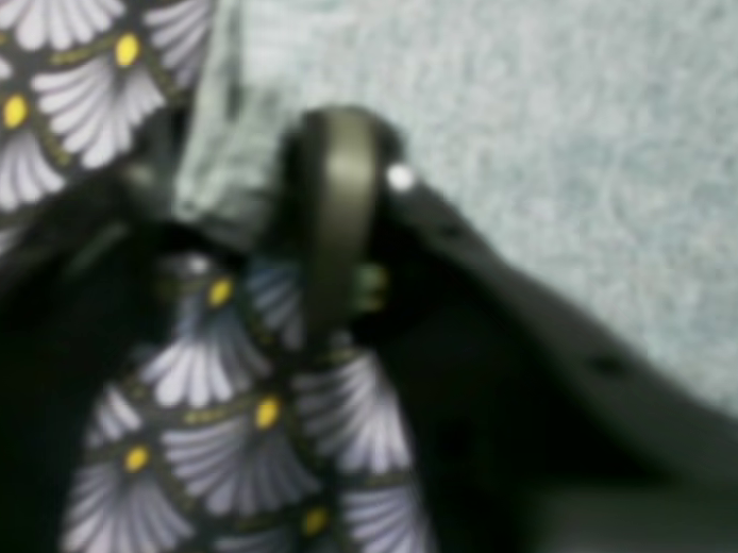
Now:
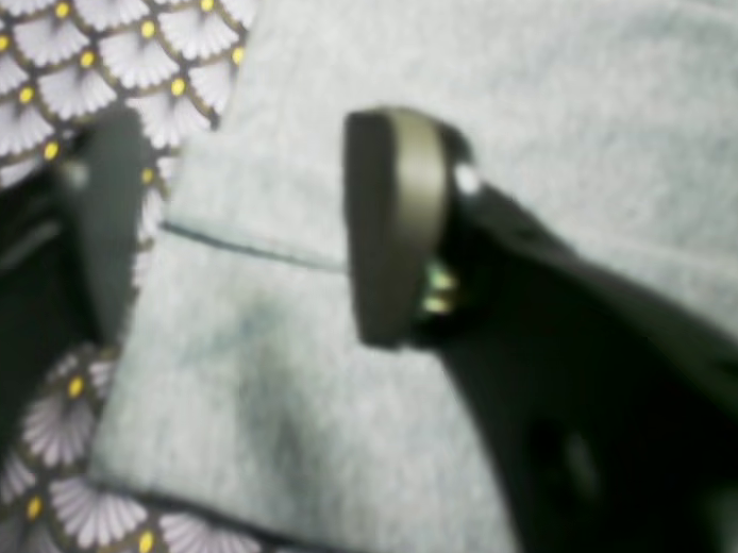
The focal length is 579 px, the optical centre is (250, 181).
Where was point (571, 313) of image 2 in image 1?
on the gripper
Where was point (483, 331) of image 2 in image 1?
on the gripper
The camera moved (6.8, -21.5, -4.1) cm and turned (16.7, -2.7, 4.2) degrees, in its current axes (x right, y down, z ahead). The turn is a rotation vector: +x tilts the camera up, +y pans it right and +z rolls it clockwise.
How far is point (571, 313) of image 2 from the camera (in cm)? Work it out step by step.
Same point in image 1: it moves with the camera, so can't triangulate
Estimated depth: about 6.7 cm
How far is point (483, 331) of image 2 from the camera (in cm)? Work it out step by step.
Same point in image 1: it moves with the camera, so can't triangulate
Estimated depth: about 8.3 cm
